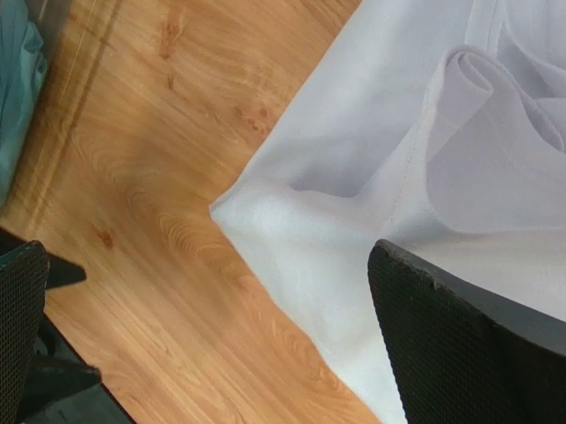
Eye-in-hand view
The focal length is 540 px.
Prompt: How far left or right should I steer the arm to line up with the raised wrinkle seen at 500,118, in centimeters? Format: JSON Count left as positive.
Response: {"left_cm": -12.1}

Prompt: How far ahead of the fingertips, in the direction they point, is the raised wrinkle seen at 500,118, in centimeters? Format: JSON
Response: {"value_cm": 8.1}

